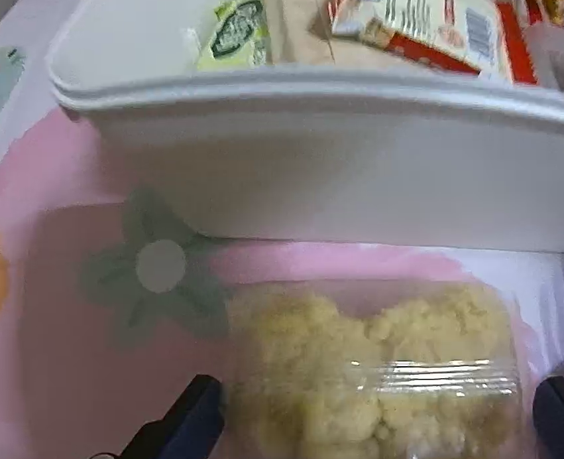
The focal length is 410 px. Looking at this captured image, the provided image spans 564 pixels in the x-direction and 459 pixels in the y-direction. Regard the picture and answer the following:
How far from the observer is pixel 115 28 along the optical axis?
10.1 centimetres

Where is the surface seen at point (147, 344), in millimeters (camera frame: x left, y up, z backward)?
(50, -40, -139)

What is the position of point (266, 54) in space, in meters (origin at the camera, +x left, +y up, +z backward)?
(0.008, 0.063, -0.140)

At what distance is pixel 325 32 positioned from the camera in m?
0.12

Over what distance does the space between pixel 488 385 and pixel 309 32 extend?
12.2cm

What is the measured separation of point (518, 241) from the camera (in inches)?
4.95

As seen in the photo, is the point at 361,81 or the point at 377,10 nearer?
the point at 361,81

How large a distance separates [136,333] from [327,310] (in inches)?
2.98

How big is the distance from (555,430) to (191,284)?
0.13 metres

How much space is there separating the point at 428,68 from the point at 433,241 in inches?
2.38

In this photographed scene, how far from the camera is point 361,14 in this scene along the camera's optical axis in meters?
0.12

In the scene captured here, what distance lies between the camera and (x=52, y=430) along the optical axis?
0.422 feet

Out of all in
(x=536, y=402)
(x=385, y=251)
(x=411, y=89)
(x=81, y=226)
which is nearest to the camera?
(x=411, y=89)

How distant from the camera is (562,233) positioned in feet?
0.38

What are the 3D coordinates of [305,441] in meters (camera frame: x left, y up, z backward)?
(-0.004, -0.053, -0.094)

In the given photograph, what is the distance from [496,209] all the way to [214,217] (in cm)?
8.6

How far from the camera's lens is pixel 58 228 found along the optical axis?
0.17 metres

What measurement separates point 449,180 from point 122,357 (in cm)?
12.4

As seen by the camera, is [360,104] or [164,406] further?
[164,406]

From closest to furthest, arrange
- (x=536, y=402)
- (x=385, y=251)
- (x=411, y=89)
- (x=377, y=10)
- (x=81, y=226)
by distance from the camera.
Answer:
(x=411, y=89)
(x=536, y=402)
(x=377, y=10)
(x=385, y=251)
(x=81, y=226)

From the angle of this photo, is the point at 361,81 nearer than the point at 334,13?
Yes

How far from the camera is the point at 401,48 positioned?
121mm

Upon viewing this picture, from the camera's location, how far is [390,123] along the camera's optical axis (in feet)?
0.25
